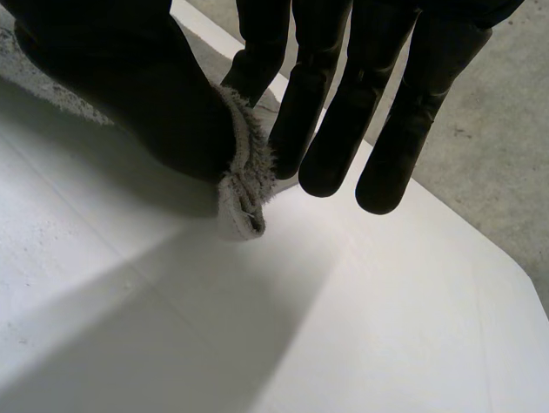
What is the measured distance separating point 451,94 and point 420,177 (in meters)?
0.15

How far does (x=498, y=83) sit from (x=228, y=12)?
0.51m

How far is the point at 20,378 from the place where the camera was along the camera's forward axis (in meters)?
0.12

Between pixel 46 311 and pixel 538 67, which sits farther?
pixel 538 67

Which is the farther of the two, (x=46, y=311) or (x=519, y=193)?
(x=519, y=193)

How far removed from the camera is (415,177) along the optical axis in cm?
62.8

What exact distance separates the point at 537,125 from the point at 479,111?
8.3 centimetres

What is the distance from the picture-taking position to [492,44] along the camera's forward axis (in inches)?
20.46

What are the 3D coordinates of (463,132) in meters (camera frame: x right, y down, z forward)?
(0.316, -0.123, 0.573)

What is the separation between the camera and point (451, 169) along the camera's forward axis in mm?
599

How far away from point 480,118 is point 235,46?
1.483 ft

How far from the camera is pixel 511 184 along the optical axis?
0.57m

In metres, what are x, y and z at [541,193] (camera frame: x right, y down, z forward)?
(0.432, -0.020, 0.554)

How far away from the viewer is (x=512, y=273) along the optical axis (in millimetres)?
516

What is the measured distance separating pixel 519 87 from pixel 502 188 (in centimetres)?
16.1

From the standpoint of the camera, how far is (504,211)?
585mm

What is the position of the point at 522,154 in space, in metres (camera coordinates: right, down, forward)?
(0.397, -0.083, 0.548)

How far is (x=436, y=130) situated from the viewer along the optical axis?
590mm

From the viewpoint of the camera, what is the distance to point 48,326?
0.14 m

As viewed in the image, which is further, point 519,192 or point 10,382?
point 519,192

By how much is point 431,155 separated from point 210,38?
0.44 metres
